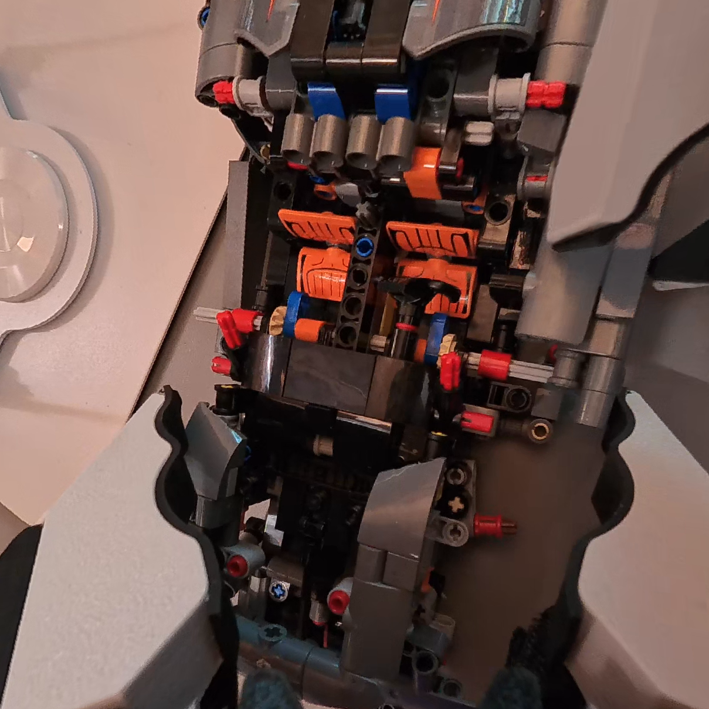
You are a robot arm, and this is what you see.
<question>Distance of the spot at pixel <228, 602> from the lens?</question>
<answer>Approx. 2.9in.</answer>
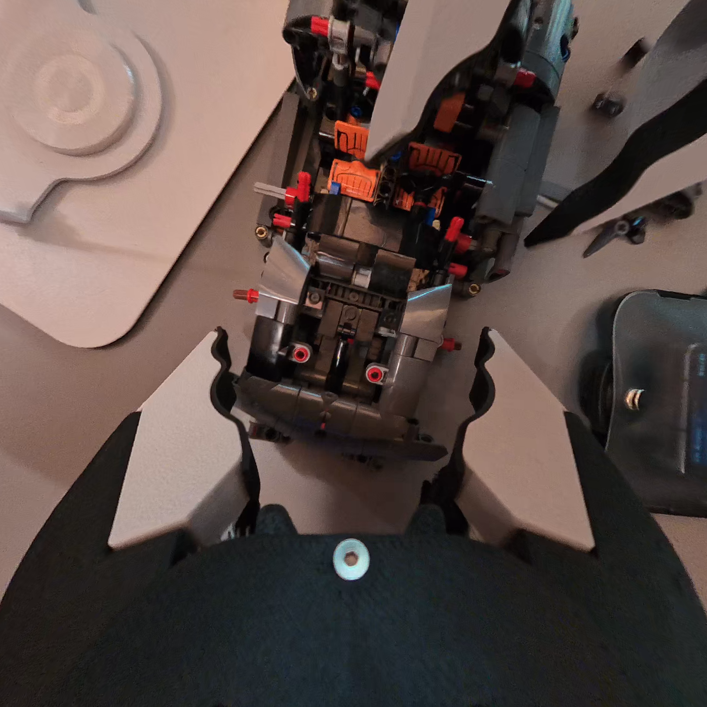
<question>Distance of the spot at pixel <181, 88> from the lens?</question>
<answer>Approx. 6.3in.</answer>
